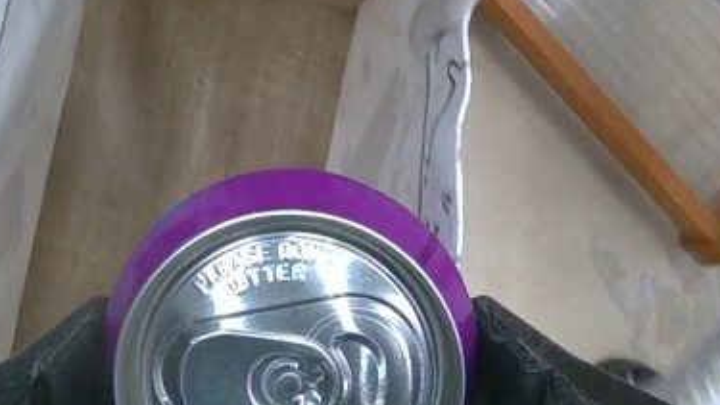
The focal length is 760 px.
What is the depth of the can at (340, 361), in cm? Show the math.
True span ≈ 5.6 cm
Opposite edges: (112, 361), (471, 361)
Apparent span = 471 - 112 = 359 px
Depth = focal length · true span / apparent span = 760 · 5.6 / 359 = 11.9 cm
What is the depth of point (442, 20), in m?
0.195
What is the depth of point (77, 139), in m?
0.321
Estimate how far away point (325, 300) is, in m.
0.118
